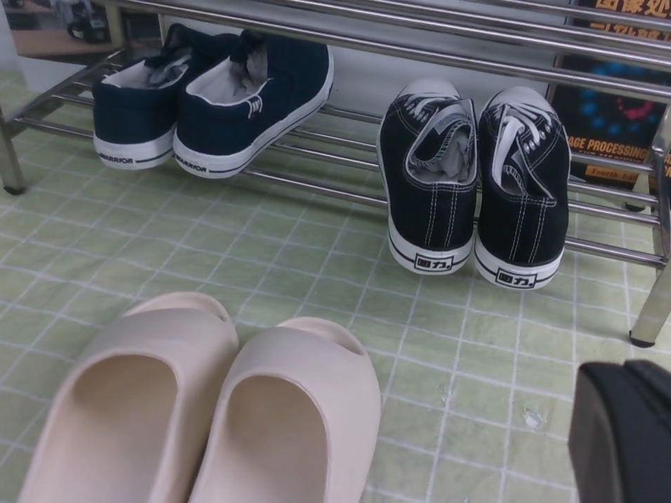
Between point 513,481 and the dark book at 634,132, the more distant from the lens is the dark book at 634,132.
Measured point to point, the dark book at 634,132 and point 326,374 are 45.4 cm apart.
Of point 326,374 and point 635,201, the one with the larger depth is point 635,201.
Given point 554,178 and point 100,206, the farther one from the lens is point 100,206.
